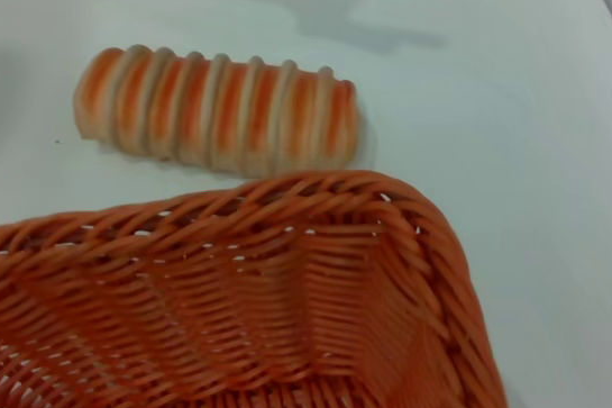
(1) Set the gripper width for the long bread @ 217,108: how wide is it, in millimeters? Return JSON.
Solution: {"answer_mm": 56}
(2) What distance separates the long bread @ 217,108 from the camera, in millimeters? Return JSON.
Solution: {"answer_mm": 312}
